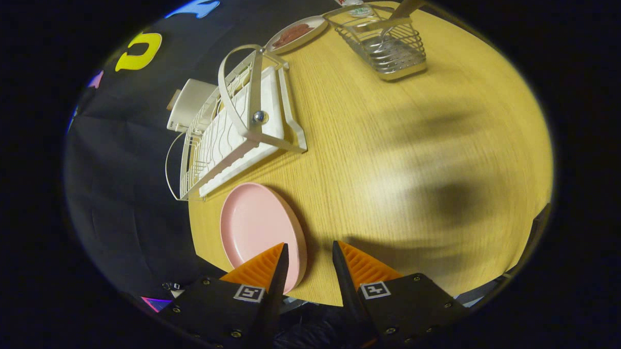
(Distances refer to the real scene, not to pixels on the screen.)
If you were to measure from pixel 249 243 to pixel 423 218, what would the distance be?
0.844 ft

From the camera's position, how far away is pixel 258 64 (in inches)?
7.79

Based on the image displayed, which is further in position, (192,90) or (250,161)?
(192,90)

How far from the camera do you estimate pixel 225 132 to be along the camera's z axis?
1.203 ft

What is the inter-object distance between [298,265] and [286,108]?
0.774ft

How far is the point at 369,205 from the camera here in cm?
15.8

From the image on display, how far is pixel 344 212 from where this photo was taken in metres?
0.175

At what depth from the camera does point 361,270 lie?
0.089m

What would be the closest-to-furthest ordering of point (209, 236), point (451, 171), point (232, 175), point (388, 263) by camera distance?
point (451, 171), point (388, 263), point (232, 175), point (209, 236)

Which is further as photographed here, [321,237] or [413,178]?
[321,237]

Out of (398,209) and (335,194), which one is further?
(335,194)

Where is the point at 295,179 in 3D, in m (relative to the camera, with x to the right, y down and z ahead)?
(-0.020, 0.008, 0.226)

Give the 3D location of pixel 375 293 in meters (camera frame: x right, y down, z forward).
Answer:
(0.032, 0.066, 0.057)

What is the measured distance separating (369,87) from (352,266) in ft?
0.685

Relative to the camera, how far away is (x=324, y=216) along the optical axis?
19.0 centimetres

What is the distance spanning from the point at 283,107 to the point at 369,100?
0.139 metres

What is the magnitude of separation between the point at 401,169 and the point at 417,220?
0.057m

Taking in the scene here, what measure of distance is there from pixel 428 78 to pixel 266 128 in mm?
241

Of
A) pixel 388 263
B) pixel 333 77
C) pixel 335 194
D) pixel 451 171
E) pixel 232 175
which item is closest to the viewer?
pixel 451 171

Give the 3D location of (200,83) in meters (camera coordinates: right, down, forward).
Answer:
(-0.409, -0.394, 0.436)

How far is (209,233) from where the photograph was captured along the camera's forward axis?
0.391m

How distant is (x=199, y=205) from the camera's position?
0.466m

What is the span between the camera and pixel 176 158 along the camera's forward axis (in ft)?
2.271
